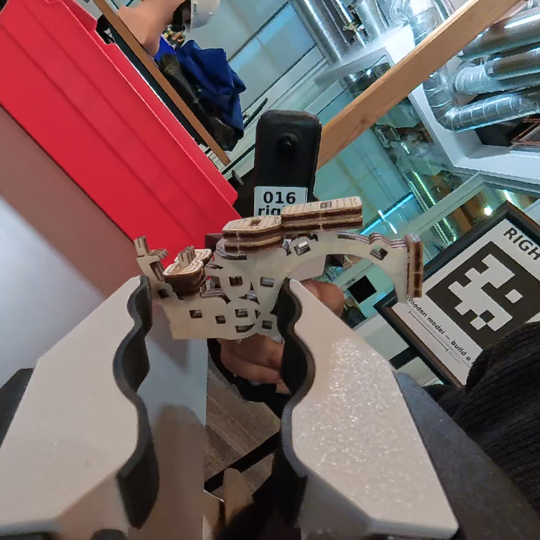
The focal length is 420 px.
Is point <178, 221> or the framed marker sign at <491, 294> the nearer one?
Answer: point <178, 221>
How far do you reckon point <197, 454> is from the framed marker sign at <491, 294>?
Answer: 729 mm
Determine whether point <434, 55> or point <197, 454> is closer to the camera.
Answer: point <197, 454>
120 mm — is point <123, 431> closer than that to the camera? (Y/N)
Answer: Y
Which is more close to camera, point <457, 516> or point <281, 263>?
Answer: point <457, 516>
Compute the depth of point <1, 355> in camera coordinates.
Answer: 176 mm
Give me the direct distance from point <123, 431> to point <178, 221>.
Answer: 362 mm
